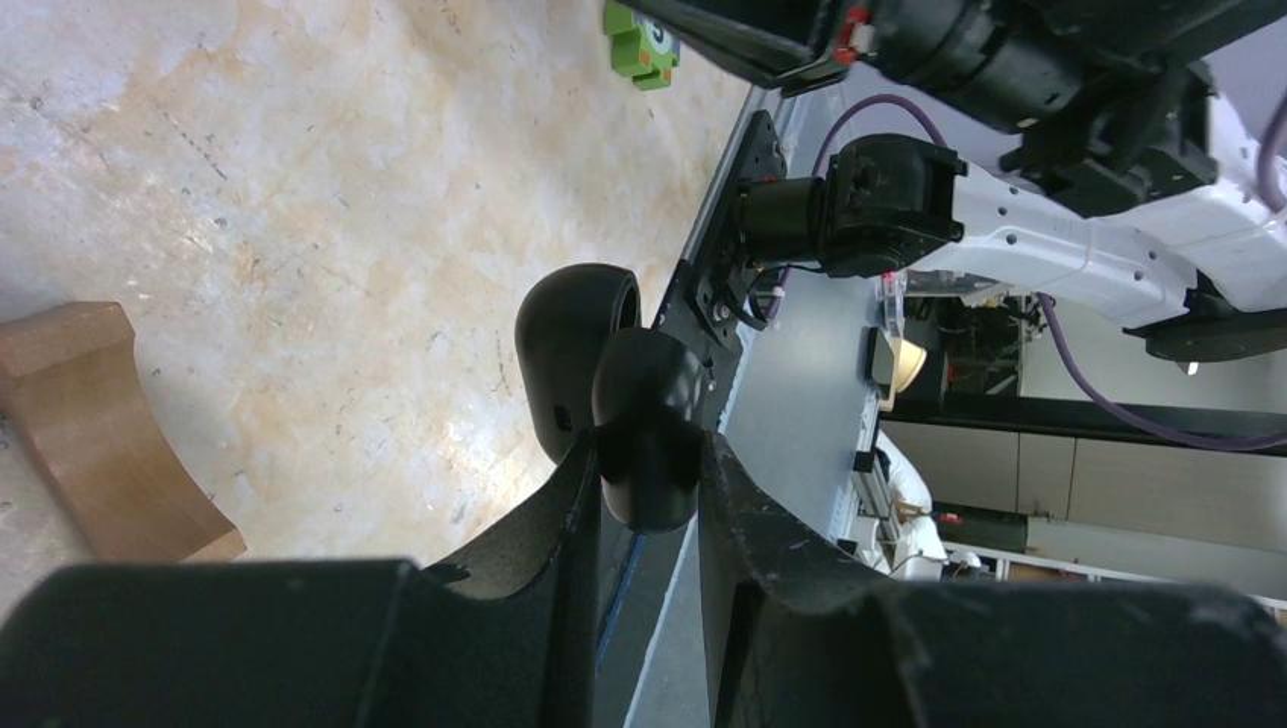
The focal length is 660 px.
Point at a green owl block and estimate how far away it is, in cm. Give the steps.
Location: (645, 46)
Edges: (604, 31), (672, 69)
Size in the image = √((672 − 604)² + (69 − 31)²) = 78 px
Physical size ≈ 4.4 cm
Distance = focal length × physical size ÷ size in the image = 660 × 4.4 ÷ 78 = 37.2 cm
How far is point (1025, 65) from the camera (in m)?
0.271
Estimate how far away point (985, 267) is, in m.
0.444
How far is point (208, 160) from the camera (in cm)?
19.3
